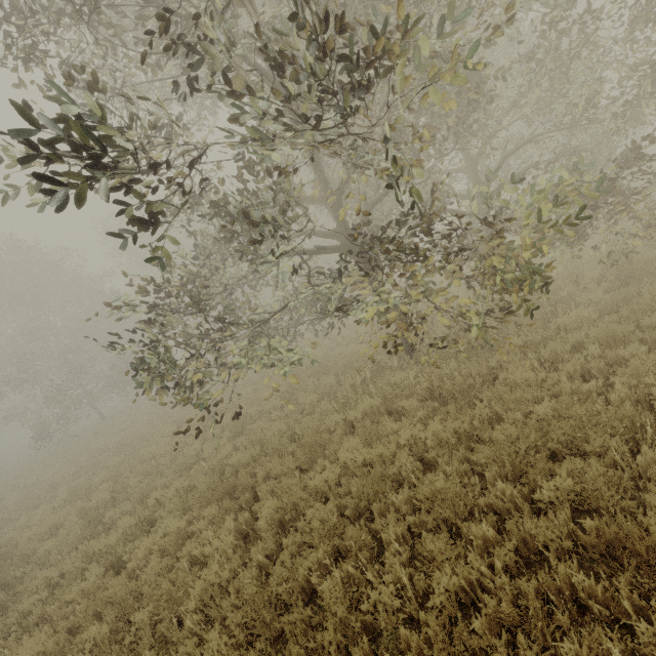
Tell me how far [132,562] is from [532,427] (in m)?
7.94

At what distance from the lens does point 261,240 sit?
514 centimetres

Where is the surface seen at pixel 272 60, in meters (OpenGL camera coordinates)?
(-0.60, 2.87, -3.52)

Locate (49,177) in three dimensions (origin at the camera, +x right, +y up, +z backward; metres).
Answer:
(-1.90, 1.02, -2.24)

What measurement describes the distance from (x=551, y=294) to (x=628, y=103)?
493cm

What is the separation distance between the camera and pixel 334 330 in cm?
2031

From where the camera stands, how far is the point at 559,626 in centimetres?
303

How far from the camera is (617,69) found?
7.32m

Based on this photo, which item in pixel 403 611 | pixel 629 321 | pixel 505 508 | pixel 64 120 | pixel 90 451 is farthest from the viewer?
pixel 90 451

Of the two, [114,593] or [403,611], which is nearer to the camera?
[403,611]

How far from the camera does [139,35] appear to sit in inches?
414

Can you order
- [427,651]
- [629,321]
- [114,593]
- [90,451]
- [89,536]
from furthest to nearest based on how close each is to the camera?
[90,451] → [89,536] → [629,321] → [114,593] → [427,651]

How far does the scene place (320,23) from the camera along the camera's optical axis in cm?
284

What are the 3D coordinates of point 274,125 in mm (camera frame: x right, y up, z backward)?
(-595, 2237, -3625)

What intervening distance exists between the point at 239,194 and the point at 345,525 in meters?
6.08

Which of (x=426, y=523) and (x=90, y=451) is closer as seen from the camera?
(x=426, y=523)

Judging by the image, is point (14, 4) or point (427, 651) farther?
point (14, 4)

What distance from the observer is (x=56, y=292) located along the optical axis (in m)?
25.6

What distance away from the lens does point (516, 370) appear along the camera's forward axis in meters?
6.45

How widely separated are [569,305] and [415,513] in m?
7.85

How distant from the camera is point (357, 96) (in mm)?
3307

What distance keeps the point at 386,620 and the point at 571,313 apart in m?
7.22

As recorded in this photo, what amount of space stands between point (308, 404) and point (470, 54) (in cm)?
898
